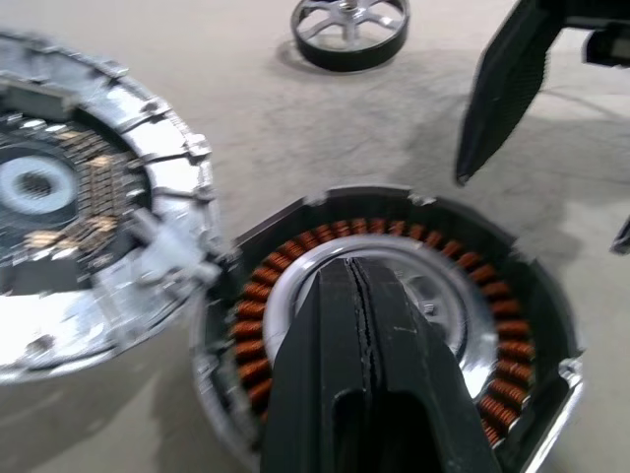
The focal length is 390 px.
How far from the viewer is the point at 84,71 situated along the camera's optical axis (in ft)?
0.37

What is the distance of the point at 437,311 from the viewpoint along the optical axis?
101mm

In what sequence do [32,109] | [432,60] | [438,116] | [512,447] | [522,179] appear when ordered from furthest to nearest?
[432,60] > [438,116] > [522,179] > [32,109] > [512,447]

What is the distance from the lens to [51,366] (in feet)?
0.25

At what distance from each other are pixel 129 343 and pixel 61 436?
46 millimetres

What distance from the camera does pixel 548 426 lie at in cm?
7.7

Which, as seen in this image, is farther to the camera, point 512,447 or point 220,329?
point 220,329

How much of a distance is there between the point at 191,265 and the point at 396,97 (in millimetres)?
171

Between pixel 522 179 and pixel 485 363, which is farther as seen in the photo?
pixel 522 179

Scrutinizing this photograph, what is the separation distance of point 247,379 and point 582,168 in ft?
0.58

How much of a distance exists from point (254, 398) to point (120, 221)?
5.8 cm

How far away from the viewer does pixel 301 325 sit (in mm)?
71

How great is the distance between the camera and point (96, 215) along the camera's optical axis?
0.327 ft

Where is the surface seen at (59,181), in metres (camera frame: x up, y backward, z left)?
(0.014, -0.098, 0.065)

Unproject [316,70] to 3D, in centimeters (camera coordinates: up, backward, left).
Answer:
(10.8, -24.9, -0.3)

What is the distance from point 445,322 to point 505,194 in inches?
3.68

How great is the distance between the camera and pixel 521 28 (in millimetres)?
116

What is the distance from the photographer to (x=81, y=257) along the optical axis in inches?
3.59

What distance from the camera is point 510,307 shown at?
102mm

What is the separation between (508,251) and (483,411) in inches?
1.81

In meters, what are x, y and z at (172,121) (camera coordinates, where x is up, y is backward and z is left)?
(0.037, -0.122, 0.044)

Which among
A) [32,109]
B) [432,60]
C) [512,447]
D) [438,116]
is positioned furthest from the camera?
[432,60]

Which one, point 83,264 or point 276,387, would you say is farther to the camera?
point 83,264
